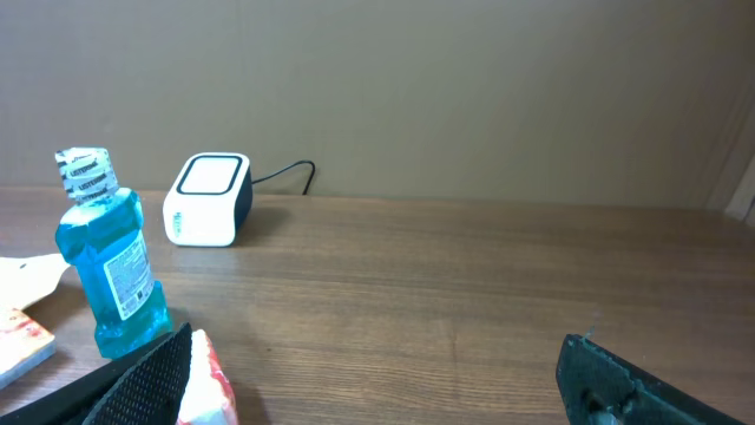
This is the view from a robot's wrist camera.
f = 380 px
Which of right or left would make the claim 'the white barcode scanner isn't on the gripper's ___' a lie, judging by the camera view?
Left

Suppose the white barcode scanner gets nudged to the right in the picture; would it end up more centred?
Yes

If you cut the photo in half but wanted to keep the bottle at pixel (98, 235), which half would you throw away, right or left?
Right

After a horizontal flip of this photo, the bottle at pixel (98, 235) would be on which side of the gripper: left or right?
Right

